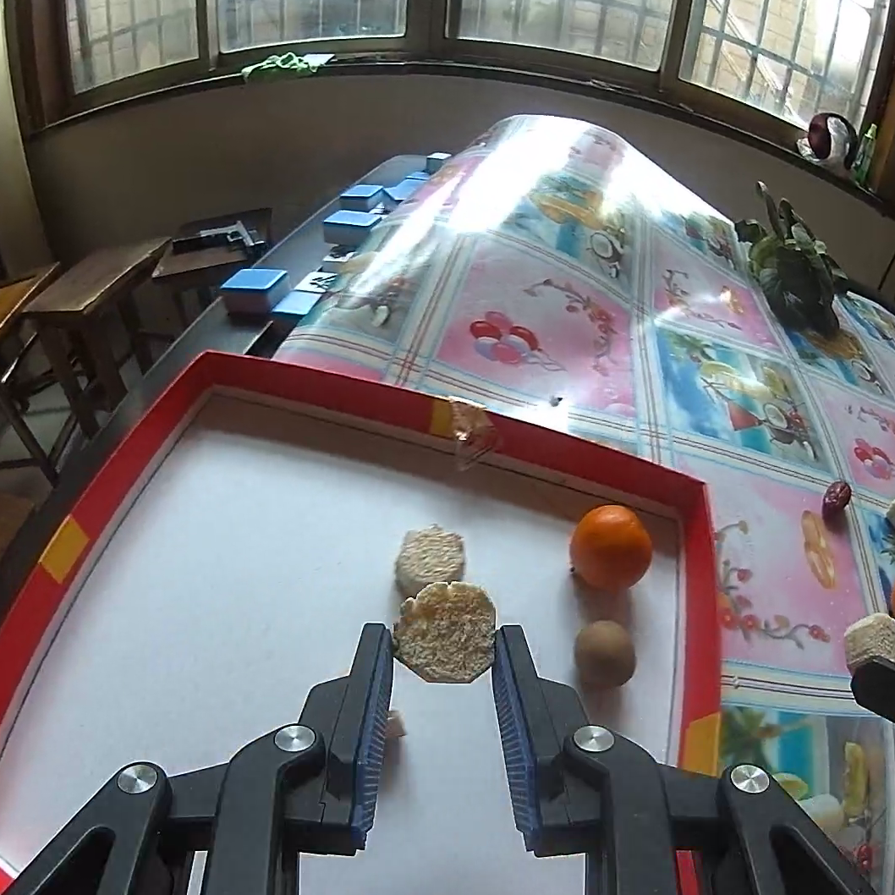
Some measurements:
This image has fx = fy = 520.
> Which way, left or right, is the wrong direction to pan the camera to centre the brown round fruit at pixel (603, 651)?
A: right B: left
B
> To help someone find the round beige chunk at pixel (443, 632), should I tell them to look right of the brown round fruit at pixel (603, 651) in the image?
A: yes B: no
B
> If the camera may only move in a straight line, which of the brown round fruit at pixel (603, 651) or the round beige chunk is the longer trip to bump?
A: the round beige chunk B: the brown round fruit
B
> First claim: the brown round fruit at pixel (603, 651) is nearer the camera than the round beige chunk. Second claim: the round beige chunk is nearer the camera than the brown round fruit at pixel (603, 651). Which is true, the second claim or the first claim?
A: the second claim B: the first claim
A
